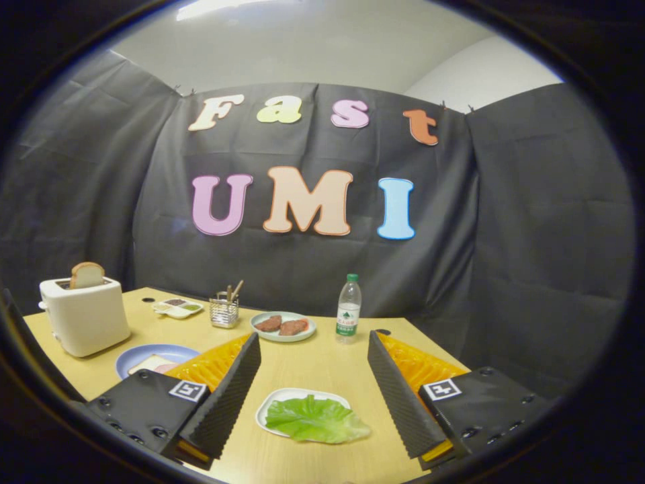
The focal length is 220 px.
From the camera's point of view, is the spot at (501, 191) or the spot at (438, 159) farther away? Reply in plain English.
Looks like the spot at (438, 159).
From the camera's point of view, is the spot at (478, 347) or the spot at (197, 120) farther away? Reply in plain English.
Looks like the spot at (197, 120).
Guess how far the spot at (412, 226) is from the lens. Reply in plain English.
I'd estimate 951 mm.
Using depth, how far is the spot at (479, 341) from the spot at (197, 120)? Reply in plain English.
Around 2009 mm, point to point.
The spot at (334, 296) closer than 500 mm to the lens?
no
